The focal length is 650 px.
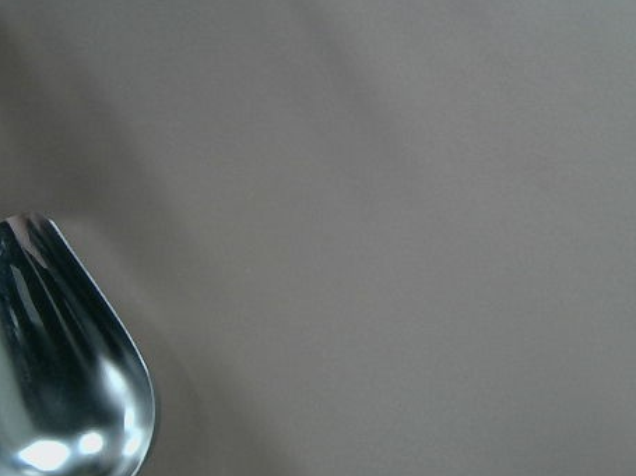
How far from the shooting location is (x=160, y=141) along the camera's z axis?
333mm

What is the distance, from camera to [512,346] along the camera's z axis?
344 mm

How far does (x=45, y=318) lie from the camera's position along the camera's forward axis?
0.313 m

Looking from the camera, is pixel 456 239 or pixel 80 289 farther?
pixel 456 239

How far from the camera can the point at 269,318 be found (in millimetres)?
343

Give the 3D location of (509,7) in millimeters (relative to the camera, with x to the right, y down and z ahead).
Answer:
(98, -118, 326)

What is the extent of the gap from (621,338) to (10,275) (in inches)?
12.41

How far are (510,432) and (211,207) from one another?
20.1 centimetres

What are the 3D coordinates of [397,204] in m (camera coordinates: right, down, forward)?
(0.042, -0.018, 0.337)

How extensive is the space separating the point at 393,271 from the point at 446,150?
6.9cm

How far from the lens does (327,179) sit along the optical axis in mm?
335

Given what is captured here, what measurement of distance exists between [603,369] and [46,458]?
0.284m

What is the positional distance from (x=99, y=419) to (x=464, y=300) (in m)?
0.190

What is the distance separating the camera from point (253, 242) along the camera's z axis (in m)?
0.339

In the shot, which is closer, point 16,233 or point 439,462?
point 16,233

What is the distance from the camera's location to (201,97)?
0.331m

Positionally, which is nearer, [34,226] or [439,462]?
[34,226]

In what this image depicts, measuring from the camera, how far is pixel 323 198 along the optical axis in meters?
0.336

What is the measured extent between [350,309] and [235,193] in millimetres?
86

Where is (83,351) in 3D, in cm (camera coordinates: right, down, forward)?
(-11.1, 5.4, 31.1)

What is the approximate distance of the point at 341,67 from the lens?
12.96 inches
